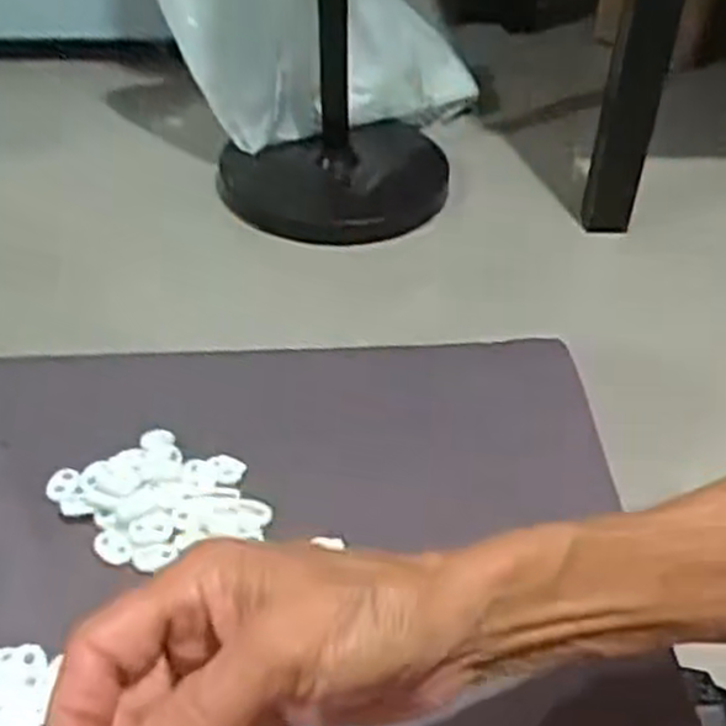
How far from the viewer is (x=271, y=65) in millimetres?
1658

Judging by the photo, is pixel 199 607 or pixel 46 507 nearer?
pixel 199 607

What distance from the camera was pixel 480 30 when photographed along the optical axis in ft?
6.918

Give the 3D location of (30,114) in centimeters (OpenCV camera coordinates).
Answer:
(-63.6, -46.5, 193.1)

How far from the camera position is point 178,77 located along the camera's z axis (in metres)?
1.885

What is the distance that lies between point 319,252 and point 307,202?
6.75 inches

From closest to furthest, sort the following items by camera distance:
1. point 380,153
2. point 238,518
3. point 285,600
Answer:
point 285,600, point 238,518, point 380,153

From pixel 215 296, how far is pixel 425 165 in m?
0.534

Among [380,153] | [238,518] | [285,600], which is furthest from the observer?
[380,153]

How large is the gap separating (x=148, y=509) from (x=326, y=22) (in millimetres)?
1327

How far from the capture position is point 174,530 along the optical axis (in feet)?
1.549

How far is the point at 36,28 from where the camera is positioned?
192.4 cm

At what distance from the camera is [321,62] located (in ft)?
5.486

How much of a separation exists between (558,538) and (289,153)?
58.33 inches

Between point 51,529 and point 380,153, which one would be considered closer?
point 51,529

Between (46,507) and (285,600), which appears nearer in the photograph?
(285,600)

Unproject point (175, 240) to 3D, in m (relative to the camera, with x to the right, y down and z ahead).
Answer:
(-0.285, -0.178, 1.494)

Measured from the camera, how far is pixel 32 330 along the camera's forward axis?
1437 mm

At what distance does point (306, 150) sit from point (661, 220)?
27.25 inches

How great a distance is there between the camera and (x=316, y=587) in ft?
0.808

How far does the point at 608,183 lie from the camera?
1.611 meters

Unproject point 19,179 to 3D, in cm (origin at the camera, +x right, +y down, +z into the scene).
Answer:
(-49.0, -25.3, 142.4)

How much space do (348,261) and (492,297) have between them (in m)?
0.277
